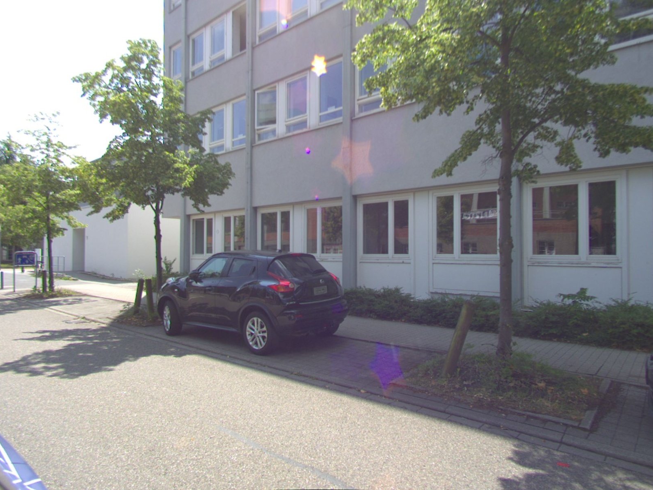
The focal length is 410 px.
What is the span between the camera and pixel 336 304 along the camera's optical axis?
661 cm

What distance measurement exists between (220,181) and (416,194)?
211 inches

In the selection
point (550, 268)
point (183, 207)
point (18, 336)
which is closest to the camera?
point (18, 336)

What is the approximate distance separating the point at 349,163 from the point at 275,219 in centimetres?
500

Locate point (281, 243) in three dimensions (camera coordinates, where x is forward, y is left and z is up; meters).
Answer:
(14.37, 1.58, 0.06)

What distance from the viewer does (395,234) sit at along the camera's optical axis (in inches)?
449

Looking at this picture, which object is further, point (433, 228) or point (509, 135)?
point (433, 228)

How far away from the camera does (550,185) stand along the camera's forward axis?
8.88 metres

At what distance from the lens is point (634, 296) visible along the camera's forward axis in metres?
7.92

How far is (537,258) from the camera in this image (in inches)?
356

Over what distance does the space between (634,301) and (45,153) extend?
18201 mm

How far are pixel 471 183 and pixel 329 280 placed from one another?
5169mm

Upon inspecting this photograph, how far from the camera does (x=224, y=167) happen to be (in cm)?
1105

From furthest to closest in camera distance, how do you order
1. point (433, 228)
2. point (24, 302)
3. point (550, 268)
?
1. point (24, 302)
2. point (433, 228)
3. point (550, 268)

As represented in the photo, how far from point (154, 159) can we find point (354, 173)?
5.56m

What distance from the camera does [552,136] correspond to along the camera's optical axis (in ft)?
18.4

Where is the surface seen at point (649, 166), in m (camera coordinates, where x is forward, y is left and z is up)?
(7.80, -6.15, 1.45)

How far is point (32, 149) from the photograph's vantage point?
50.3ft

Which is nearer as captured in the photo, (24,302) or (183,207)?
(24,302)

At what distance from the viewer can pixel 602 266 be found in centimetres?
823

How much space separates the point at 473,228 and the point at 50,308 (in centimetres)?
1534

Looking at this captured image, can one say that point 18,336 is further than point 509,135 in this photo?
Yes

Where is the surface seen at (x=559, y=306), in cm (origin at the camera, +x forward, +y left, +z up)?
(858, -487, -124)
